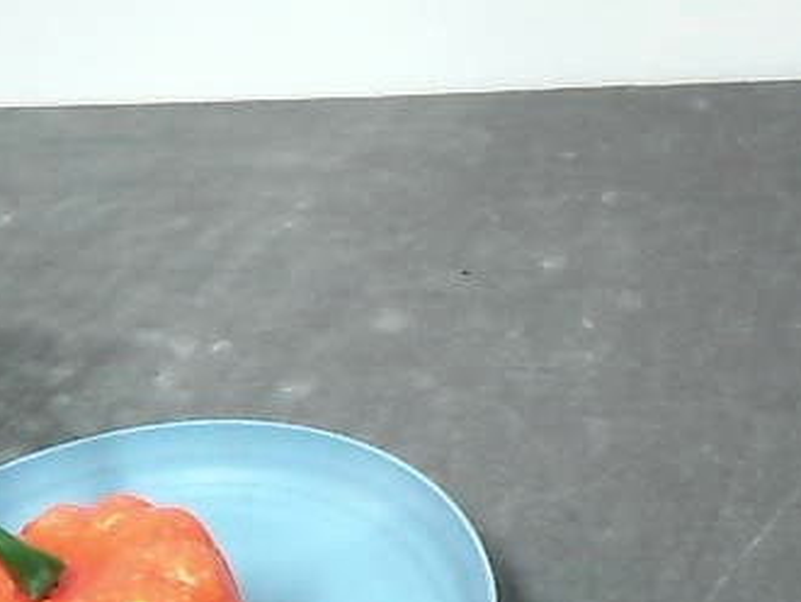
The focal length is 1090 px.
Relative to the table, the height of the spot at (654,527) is 0 cm.
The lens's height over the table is 22 cm.
